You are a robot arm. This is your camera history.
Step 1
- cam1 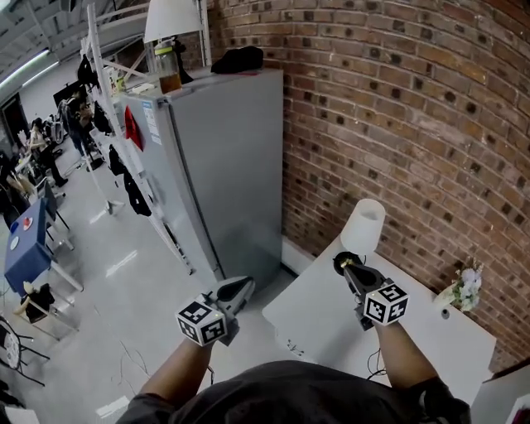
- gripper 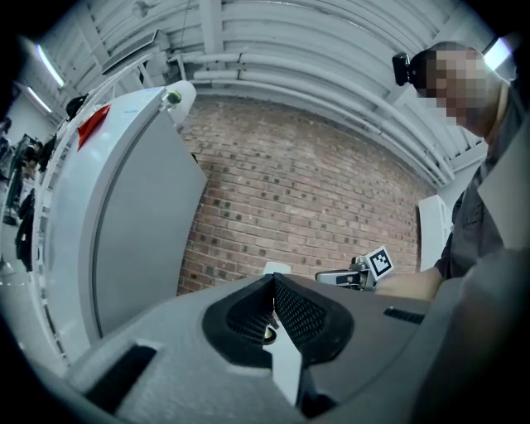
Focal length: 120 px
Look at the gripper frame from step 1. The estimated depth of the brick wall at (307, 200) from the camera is 83 cm.
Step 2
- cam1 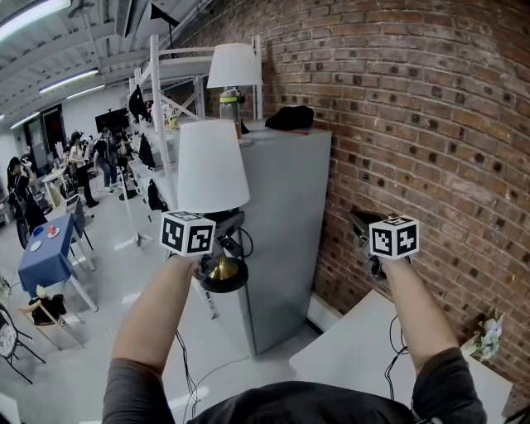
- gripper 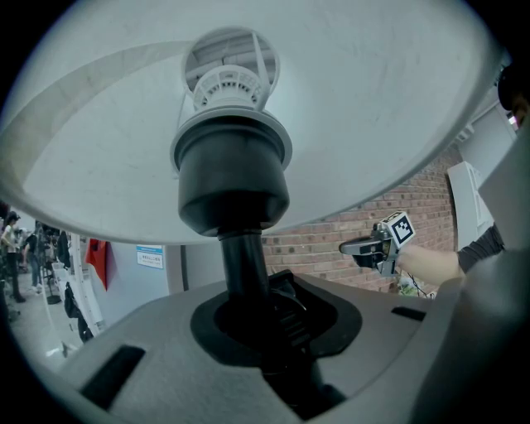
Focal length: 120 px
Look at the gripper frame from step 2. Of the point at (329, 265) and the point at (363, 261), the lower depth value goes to the point at (363, 261).
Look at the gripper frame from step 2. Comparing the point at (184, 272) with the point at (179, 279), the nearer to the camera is the point at (179, 279).
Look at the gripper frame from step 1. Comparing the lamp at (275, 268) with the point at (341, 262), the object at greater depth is the point at (341, 262).
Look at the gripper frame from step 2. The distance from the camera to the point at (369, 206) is 70 cm.
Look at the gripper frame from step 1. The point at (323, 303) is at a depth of 6 cm.
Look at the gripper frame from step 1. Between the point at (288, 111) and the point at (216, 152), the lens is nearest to the point at (216, 152).
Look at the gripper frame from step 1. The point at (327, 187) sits 87 cm from the camera.
